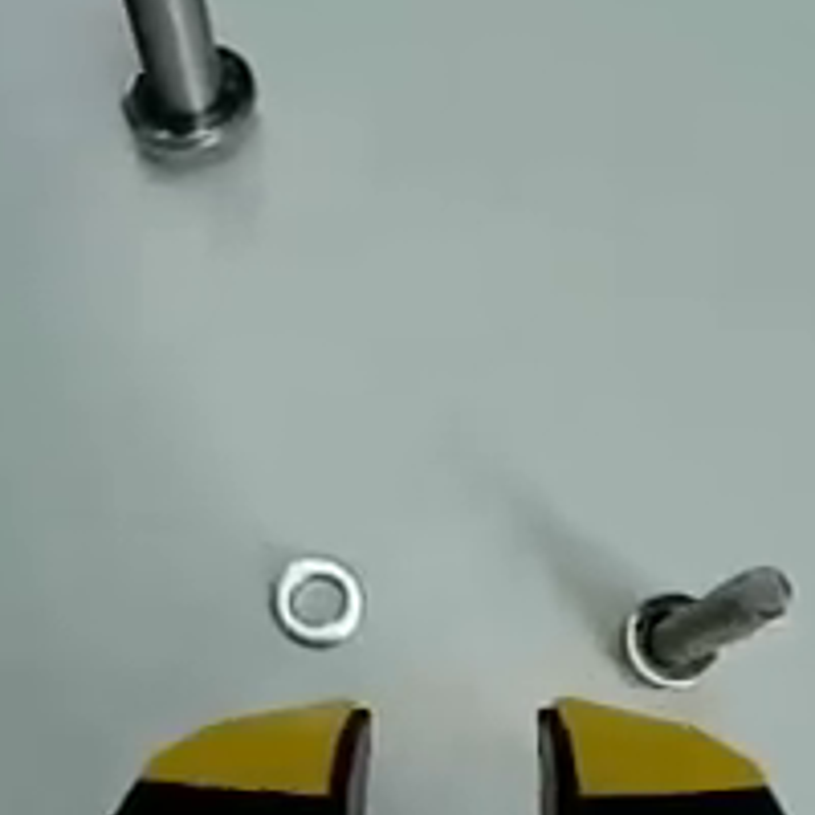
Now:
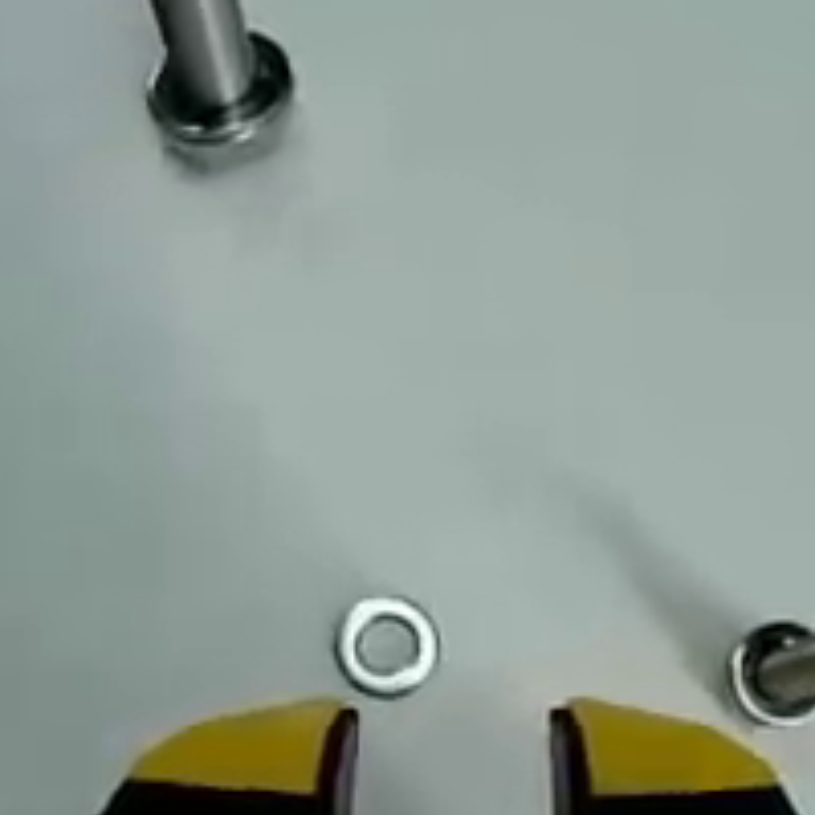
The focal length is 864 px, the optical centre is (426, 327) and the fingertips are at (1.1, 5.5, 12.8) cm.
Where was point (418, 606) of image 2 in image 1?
[347, 567]
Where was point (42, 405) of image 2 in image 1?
[21, 386]
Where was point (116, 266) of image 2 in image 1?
[90, 260]
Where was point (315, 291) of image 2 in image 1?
[271, 287]
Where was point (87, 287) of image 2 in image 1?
[64, 278]
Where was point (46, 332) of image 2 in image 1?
[26, 319]
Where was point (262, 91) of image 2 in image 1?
[228, 102]
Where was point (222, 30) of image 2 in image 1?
[193, 48]
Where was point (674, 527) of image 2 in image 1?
[597, 515]
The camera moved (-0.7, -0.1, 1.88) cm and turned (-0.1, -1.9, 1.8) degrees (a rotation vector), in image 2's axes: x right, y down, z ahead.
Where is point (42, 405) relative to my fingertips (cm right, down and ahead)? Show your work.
In image 1: (21, 386)
Lens distortion: too large to triangulate
Estimated depth ≈ 17.8 cm
Right of the camera ≈ -8.5 cm
Down from the camera ≈ 1.7 cm
Offset = (right, down, depth) - fingertips = (-8.5, 1.7, 17.8) - (1.1, 5.5, 12.8) = (-9.6, -3.8, 5.0) cm
Would the fingertips close on that exact spot? no
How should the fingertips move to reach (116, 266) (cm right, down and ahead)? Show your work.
In image 1: (90, 260)
Lens distortion: too large to triangulate
Estimated depth ≈ 19.5 cm
Right of the camera ≈ -7.3 cm
Down from the camera ≈ -1.4 cm
Offset = (right, down, depth) - fingertips = (-7.3, -1.4, 19.5) - (1.1, 5.5, 12.8) = (-8.4, -6.9, 6.7) cm
Would the fingertips close on that exact spot? no
